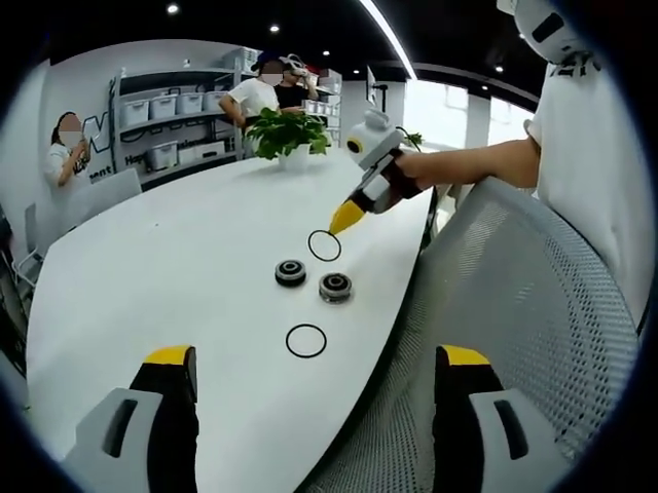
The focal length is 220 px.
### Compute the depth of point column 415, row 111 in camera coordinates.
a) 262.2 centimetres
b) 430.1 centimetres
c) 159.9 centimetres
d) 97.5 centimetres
b

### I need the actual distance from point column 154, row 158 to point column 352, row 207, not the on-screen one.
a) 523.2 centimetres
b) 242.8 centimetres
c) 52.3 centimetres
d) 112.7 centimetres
b

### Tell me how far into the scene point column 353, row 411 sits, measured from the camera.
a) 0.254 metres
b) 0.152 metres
b

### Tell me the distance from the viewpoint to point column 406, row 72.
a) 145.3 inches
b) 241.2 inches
a

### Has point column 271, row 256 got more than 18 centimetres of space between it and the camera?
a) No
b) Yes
b

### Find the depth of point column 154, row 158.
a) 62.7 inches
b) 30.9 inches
a

